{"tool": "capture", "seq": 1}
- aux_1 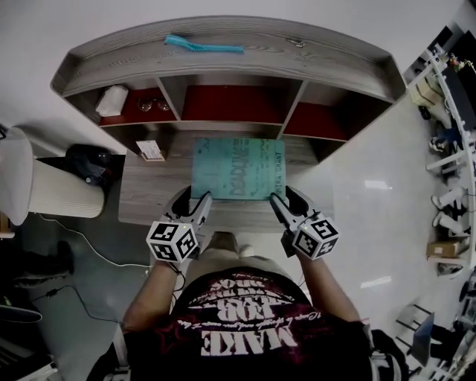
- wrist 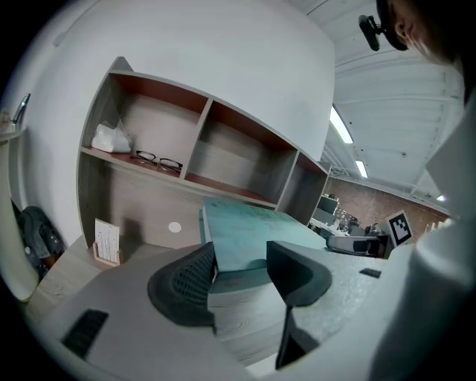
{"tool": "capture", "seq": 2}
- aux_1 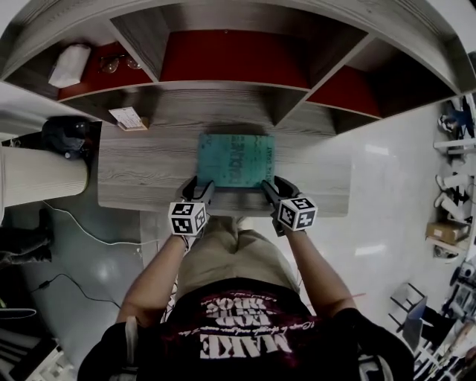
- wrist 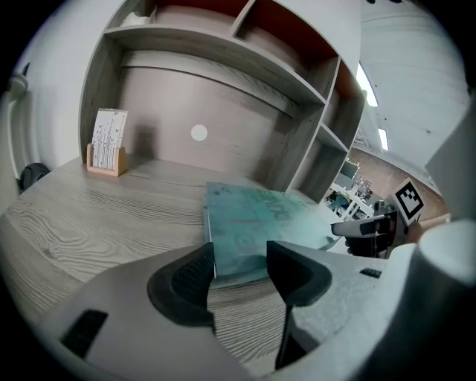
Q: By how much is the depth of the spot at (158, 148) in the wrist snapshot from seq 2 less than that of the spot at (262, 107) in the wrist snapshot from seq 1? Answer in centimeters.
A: 9.0 cm.
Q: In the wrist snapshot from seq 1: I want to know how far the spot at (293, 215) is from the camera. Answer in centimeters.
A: 56.1 cm.
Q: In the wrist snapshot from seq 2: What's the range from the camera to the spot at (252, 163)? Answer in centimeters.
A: 41.4 cm.
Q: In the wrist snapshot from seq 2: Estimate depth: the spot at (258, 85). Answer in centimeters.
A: 26.7 cm.
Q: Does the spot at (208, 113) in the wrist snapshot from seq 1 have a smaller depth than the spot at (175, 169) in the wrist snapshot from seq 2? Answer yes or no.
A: Yes.
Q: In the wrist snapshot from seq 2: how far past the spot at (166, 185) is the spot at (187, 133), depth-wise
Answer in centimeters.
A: 8.1 cm.
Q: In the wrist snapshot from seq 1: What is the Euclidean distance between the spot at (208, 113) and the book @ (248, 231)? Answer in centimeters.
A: 27.7 cm.
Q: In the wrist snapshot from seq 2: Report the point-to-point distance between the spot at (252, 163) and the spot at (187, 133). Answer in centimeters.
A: 24.7 cm.
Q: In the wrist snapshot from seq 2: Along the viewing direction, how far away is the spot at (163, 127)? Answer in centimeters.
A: 27.2 cm.
